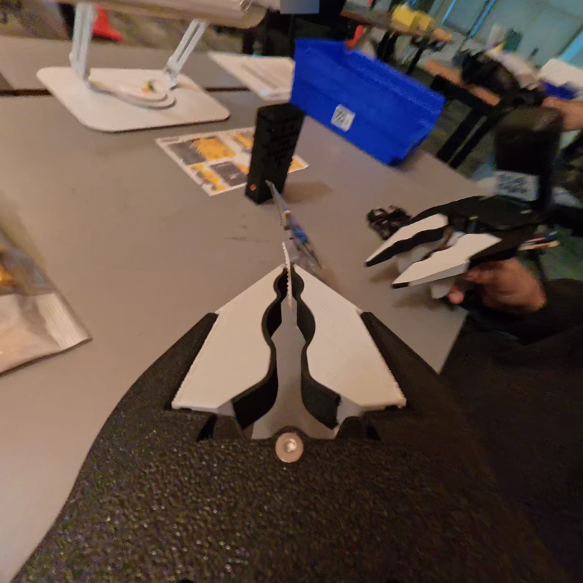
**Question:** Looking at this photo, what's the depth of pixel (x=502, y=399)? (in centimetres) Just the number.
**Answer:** 23.3

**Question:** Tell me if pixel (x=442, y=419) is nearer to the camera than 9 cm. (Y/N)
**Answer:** Y

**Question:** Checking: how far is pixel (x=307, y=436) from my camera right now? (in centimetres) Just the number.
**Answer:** 18.9

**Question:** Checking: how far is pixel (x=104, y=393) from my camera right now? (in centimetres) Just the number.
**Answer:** 16.8

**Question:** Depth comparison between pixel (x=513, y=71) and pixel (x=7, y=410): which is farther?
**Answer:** pixel (x=513, y=71)

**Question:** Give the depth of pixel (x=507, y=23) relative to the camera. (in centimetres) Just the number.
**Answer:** 446.4

